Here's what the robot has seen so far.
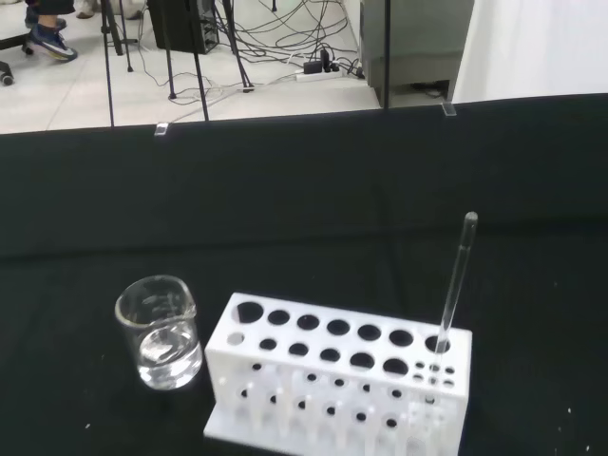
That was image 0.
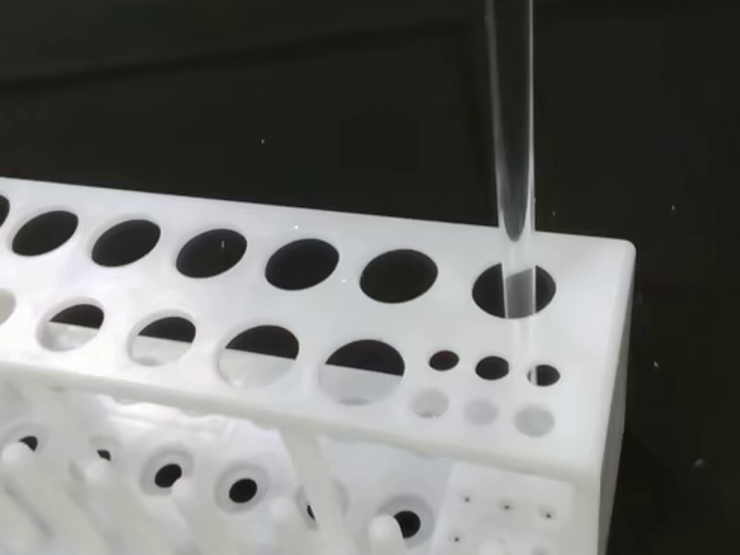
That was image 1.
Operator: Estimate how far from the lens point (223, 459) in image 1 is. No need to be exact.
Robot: 32cm
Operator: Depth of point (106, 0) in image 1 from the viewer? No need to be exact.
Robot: 55cm
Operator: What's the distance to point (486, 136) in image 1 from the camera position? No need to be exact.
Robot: 42cm
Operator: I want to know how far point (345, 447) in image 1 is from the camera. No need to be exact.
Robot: 31cm
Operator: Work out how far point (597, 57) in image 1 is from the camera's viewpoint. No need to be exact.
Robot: 44cm
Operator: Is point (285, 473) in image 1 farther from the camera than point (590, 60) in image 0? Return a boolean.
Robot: false
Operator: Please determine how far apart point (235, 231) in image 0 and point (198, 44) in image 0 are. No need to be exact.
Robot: 252cm
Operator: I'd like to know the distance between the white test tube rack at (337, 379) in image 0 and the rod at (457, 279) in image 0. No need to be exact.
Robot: 15cm
